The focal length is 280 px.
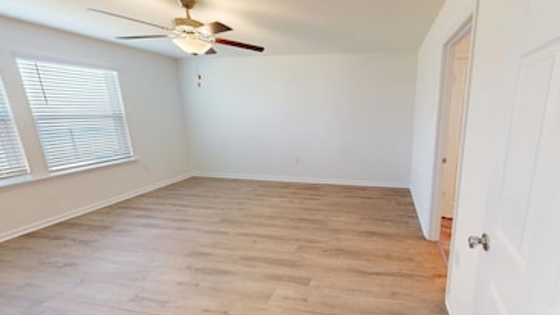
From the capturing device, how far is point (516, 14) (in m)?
0.70

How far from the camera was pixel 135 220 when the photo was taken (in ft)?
12.9

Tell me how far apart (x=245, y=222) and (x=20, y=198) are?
7.59ft

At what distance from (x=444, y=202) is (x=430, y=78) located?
1.48 meters

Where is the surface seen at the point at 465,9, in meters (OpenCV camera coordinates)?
(1.12, -0.88, 1.35)

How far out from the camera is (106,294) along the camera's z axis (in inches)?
102

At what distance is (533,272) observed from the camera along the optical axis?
1.86 ft

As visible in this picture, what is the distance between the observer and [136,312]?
2.30 m

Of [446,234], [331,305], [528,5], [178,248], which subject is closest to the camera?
[528,5]

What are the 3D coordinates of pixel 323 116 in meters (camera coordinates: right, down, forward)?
(0.85, -0.67, 4.42)

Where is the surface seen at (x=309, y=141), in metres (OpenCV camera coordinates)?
(0.65, -0.28, 4.61)

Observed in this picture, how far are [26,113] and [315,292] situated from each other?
3649mm

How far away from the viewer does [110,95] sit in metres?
4.66

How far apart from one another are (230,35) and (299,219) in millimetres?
2387

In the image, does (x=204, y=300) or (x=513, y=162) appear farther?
(x=204, y=300)

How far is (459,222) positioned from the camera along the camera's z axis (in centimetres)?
151

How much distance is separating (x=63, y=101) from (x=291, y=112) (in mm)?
2745

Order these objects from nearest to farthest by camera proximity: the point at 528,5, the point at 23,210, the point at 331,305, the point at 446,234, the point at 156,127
the point at 528,5 → the point at 331,305 → the point at 446,234 → the point at 23,210 → the point at 156,127

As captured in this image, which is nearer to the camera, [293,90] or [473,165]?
[473,165]

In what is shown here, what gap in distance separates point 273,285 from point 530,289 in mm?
1934

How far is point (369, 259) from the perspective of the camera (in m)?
2.37

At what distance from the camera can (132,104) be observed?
4854mm

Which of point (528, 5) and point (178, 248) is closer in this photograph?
point (528, 5)
